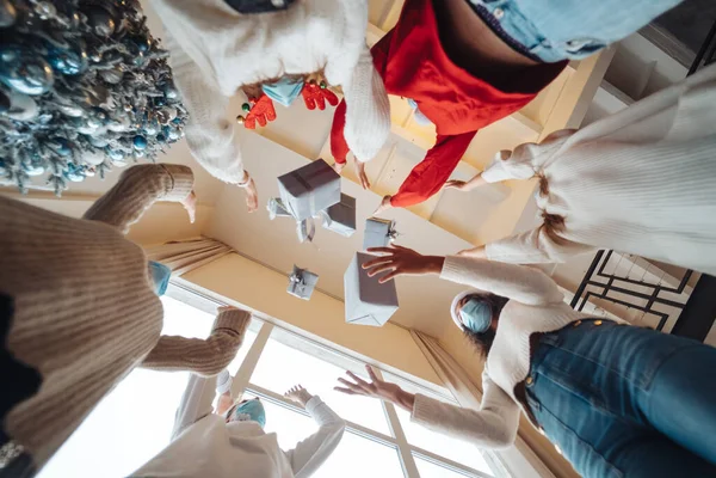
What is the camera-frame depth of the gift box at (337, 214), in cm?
170.6
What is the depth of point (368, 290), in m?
1.511
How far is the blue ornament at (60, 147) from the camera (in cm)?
62.6
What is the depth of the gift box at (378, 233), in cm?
165.8
